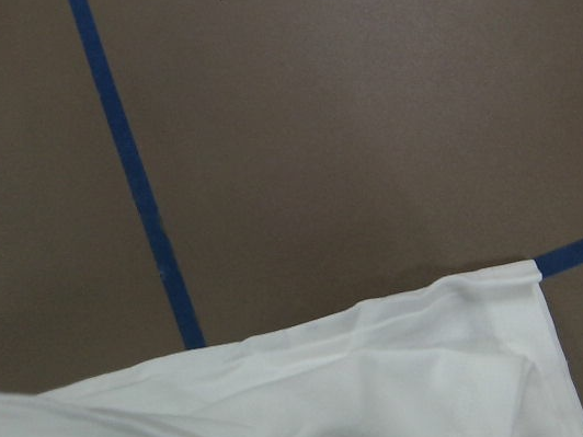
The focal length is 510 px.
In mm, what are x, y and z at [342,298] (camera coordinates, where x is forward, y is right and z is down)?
(233, 23, 37)

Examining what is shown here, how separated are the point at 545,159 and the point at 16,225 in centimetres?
26.0

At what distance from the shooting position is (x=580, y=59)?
23.2 centimetres

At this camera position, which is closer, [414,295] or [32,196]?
[414,295]

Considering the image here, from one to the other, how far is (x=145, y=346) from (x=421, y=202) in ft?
0.481

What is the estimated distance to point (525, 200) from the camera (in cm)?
22.5

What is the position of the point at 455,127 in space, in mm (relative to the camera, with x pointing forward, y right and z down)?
(235, 77, -43)

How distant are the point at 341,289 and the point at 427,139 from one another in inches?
3.20

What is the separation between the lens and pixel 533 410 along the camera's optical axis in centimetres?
21.2

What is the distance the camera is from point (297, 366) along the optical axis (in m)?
0.230

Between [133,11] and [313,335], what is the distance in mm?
194

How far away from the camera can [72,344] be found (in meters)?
0.249

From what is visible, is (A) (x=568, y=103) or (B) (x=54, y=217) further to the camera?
(B) (x=54, y=217)

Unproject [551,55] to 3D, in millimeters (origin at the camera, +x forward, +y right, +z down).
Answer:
(234, 123, -77)

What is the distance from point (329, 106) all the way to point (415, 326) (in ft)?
0.365

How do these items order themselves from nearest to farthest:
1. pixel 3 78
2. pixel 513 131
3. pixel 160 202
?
pixel 513 131
pixel 160 202
pixel 3 78

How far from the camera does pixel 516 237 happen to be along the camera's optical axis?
0.733 feet

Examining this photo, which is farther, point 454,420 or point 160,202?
point 160,202

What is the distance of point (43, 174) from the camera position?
265 millimetres

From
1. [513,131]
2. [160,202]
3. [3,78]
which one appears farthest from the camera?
[3,78]

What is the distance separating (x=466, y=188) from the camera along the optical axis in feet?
0.755

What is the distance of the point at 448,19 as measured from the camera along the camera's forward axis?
0.244 meters
